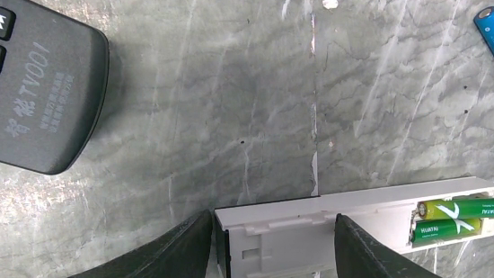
Quick one: depth of the blue battery seen at (489, 23), in centimeters? No need to be exact. 17cm
Looking down the gripper's axis, how far ahead of the tips is the green battery seen at (465, 208), in centimeters? No need to be exact. 2cm
Relative to the hand, does the blue battery seen at (489, 23) fall on the left or right? Right
Distance from the end of the fingers to the remote, please. Report lengths in centimeters. No need to be exact. 9cm
